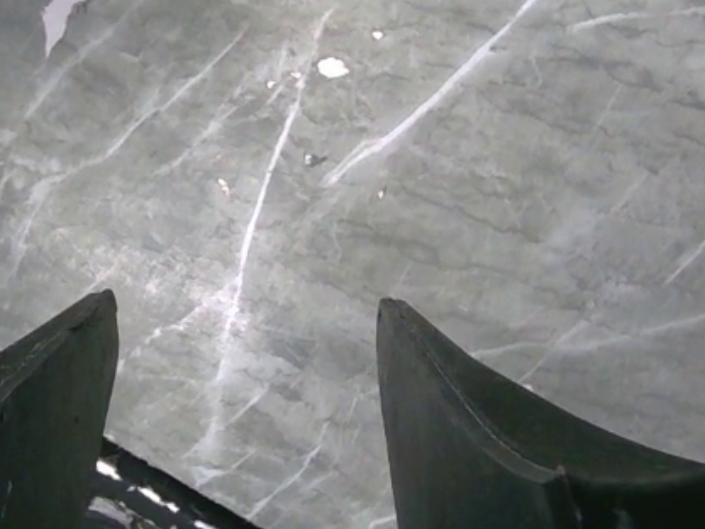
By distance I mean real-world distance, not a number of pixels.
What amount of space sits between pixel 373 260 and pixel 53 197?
0.102 m

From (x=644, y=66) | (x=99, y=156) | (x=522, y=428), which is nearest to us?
(x=522, y=428)

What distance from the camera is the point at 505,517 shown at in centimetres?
6.8

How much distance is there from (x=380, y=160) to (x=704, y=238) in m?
0.086

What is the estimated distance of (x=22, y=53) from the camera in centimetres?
21.7

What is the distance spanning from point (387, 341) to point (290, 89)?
10.2 cm

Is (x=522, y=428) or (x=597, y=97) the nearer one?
(x=522, y=428)

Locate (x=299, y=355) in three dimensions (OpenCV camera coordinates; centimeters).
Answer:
(-1.6, 2.6, 21.9)

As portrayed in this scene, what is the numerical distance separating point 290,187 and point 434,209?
0.136ft

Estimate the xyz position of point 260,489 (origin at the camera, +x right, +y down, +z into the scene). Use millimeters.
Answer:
(-29, 68, 226)

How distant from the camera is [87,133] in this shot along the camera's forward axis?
0.715 ft

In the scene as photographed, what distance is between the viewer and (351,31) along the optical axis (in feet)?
0.670

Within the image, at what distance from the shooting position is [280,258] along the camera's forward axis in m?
0.216

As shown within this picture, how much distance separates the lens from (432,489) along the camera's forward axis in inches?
3.84

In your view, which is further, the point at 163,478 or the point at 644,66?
the point at 163,478

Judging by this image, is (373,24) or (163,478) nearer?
(373,24)

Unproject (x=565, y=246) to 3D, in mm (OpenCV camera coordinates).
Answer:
(56, -5, 205)

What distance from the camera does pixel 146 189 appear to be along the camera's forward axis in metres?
0.218

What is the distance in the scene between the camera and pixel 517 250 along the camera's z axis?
8.14 inches

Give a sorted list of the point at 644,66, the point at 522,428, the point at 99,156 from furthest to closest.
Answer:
1. the point at 99,156
2. the point at 644,66
3. the point at 522,428

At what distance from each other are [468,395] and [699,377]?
0.134m

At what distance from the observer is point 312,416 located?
0.221 m

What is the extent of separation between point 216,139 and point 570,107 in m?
0.099
